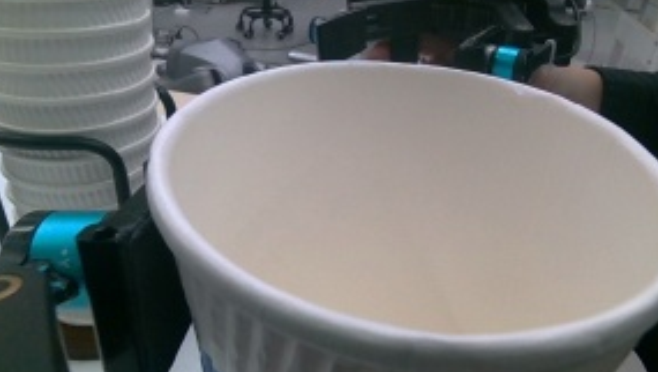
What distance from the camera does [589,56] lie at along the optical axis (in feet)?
9.454

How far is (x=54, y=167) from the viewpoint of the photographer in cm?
23.4

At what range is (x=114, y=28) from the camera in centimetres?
21.9

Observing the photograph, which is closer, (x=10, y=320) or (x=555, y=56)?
(x=10, y=320)

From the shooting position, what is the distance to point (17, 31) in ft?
0.668

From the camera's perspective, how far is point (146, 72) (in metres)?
0.246

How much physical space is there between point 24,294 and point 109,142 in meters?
0.187

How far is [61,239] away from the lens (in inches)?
3.18

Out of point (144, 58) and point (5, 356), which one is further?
point (144, 58)

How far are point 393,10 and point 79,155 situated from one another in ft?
0.571

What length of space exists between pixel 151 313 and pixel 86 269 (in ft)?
0.038

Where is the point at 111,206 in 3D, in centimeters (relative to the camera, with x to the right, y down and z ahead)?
(-10.7, 1.0, 25.1)

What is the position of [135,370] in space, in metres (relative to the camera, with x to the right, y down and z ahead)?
(-0.030, 0.028, 0.079)

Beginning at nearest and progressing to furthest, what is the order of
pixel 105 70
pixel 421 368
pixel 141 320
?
pixel 421 368, pixel 141 320, pixel 105 70

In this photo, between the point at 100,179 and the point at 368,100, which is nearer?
the point at 368,100

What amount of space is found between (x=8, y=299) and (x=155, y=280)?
0.064 feet

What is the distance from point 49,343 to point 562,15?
249 mm

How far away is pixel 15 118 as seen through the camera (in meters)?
0.223

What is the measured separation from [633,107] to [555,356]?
331 millimetres

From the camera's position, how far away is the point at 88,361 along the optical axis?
10.99 inches

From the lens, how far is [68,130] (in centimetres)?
22.6

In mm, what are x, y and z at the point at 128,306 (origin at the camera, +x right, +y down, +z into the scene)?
(-29, 18, 75)

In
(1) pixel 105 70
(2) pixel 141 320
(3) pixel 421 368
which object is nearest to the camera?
(3) pixel 421 368
